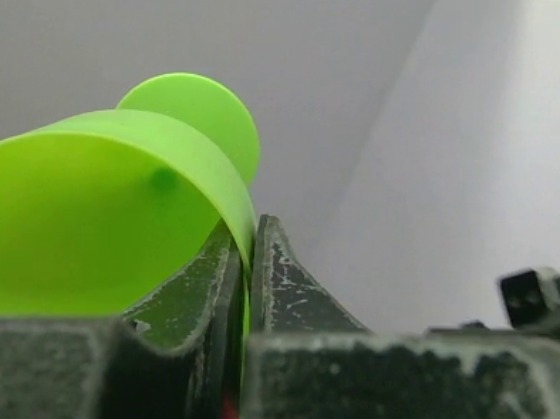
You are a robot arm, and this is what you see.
Comparing the surface at (140,144) with the surface at (282,105), the nearer to the camera is the surface at (140,144).
Between the surface at (282,105) and the surface at (140,144), the distance is 0.80 m.
The camera sees the surface at (445,117) at a depth of 0.99 m.
The distance between the lens and the surface at (324,36) is 0.89 m.
The surface at (502,182) is at a depth of 0.92 m.
The estimated depth of the surface at (498,16) from the camera is 0.94 m.
In camera coordinates, the surface at (493,195) has a depth of 0.92 m.
Measured in 3D, the distance from the surface at (324,36) to the surface at (502,182) is 0.38 m.
